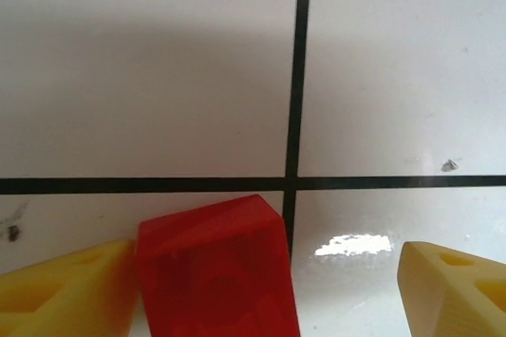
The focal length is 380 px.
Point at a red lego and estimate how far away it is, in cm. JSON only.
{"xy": [214, 268], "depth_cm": 7.8}
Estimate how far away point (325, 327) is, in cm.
11.5
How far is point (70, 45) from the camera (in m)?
0.088
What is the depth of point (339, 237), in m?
0.114
